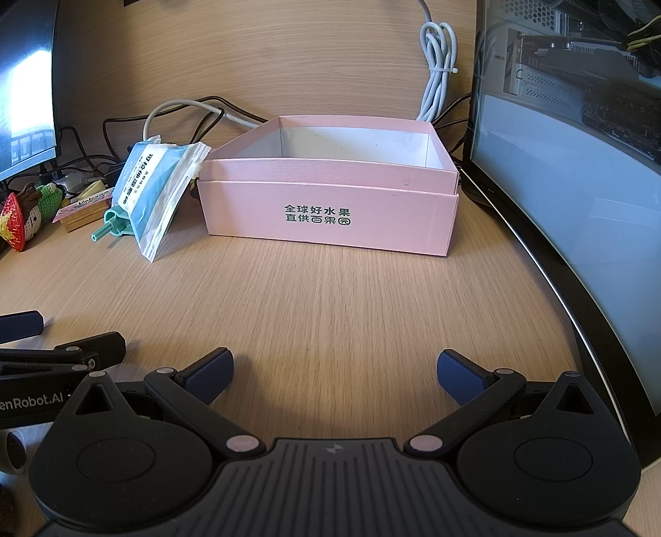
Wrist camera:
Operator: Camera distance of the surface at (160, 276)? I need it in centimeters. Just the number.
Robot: 21.6
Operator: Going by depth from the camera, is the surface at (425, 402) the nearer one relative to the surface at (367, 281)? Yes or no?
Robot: yes
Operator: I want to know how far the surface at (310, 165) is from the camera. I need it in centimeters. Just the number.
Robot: 20.7
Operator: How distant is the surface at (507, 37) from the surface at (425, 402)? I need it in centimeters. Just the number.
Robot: 31.7
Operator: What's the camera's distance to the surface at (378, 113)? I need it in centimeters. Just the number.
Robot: 38.5
